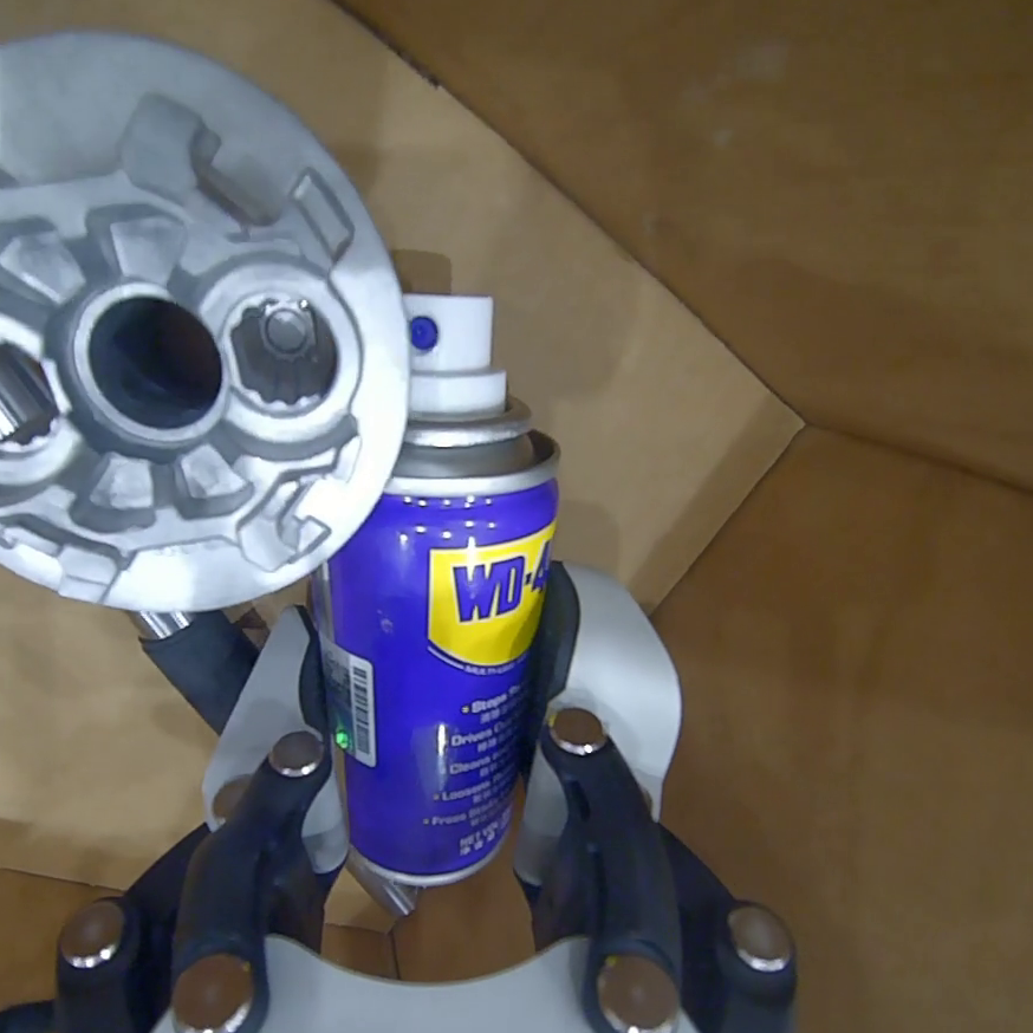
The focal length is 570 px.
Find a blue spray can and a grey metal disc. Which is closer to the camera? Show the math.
Blue spray can: at (422, 573), depth ≈ 9.2 cm
Grey metal disc: at (116, 361), depth ≈ 6.5 cm
Compare the depths: 6.5 < 9.2
Closer: grey metal disc
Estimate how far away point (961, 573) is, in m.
0.101
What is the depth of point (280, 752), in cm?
8.7
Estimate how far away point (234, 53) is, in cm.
8.5
